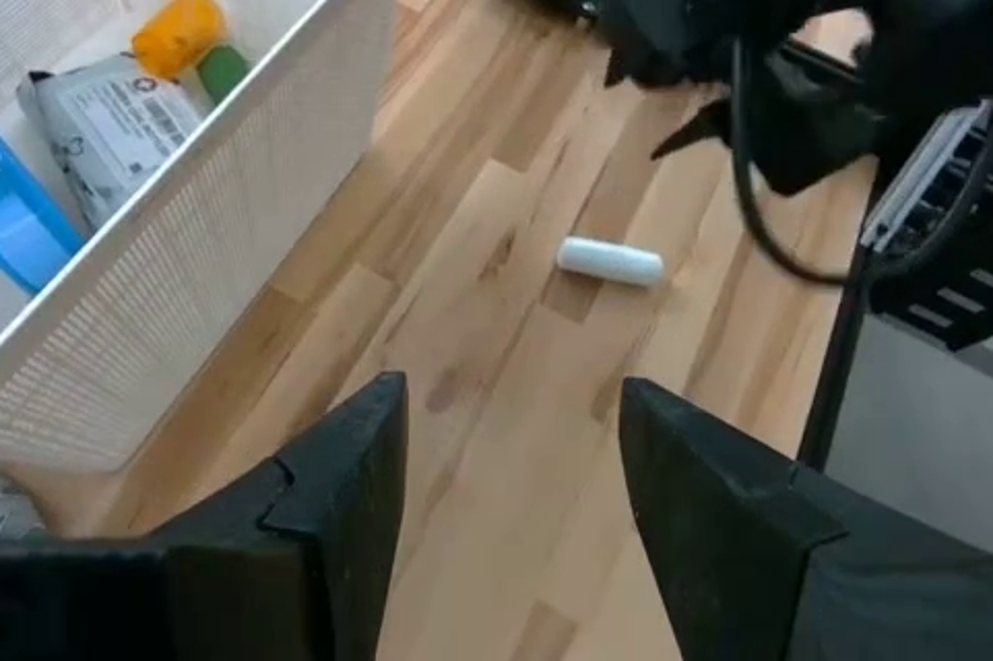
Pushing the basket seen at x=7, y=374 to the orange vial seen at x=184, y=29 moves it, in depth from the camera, farther
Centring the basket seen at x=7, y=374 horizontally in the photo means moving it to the right.
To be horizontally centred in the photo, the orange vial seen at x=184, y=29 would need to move right.
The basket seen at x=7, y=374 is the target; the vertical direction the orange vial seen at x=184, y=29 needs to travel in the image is down.
